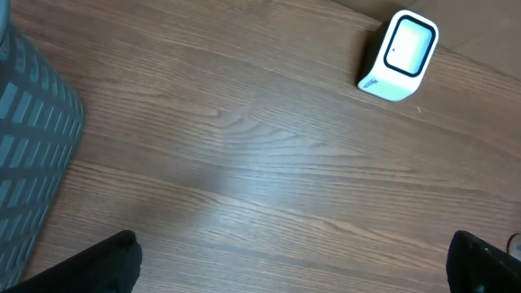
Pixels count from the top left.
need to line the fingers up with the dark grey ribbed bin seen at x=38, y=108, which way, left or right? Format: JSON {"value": "left"}
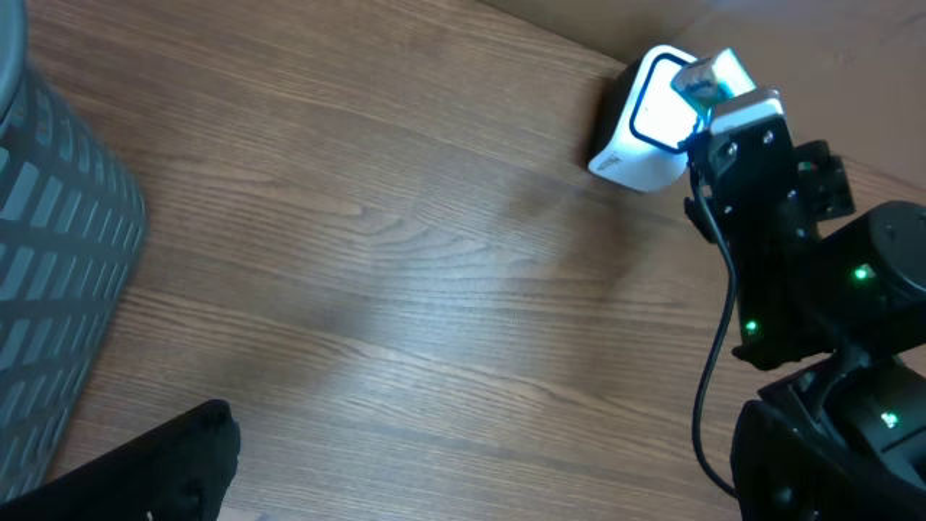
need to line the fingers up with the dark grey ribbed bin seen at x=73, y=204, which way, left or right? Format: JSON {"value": "left"}
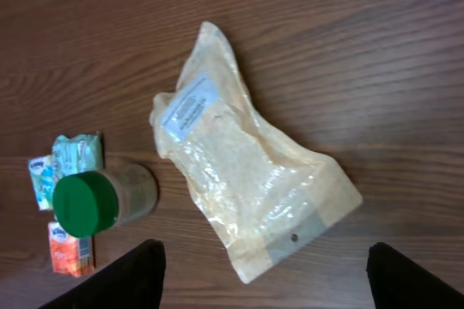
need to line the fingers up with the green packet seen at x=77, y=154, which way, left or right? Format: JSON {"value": "left"}
